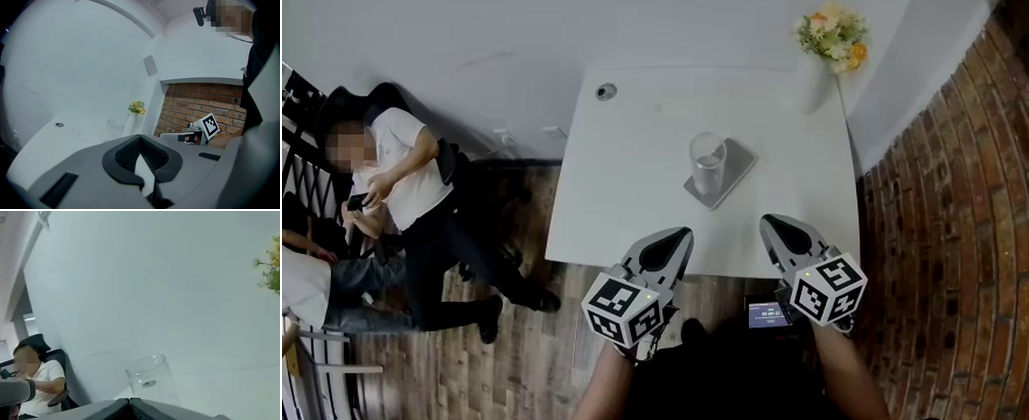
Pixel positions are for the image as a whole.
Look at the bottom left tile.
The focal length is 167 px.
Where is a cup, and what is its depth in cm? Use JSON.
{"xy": [150, 372], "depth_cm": 24.4}
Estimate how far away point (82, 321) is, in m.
1.131
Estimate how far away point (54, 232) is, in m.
1.210
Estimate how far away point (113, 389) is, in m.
1.037
